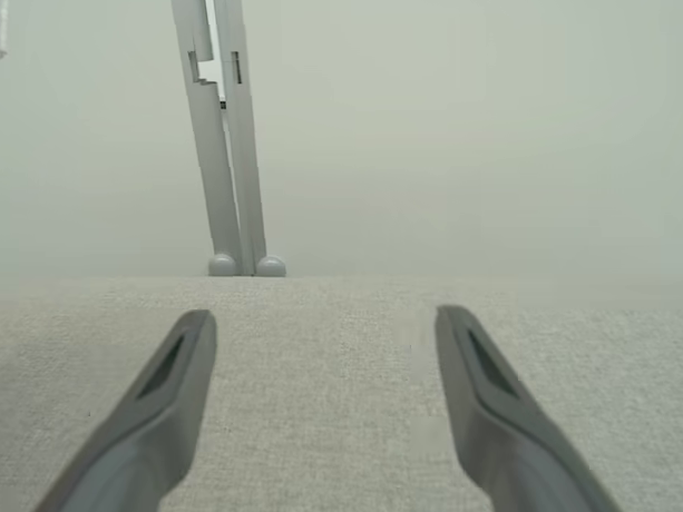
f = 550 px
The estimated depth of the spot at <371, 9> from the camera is 0.62m.
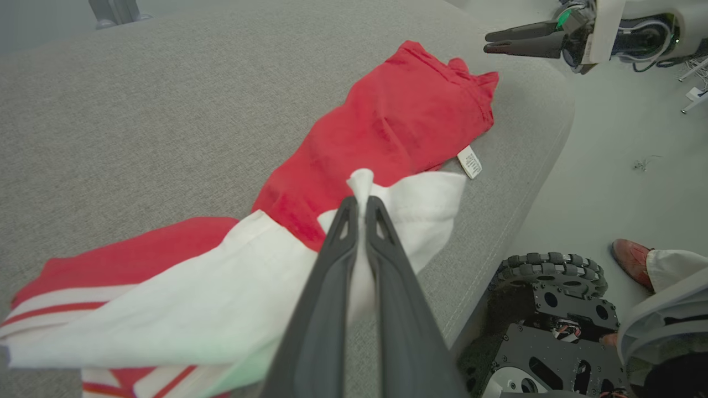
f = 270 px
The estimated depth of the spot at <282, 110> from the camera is 0.26m.
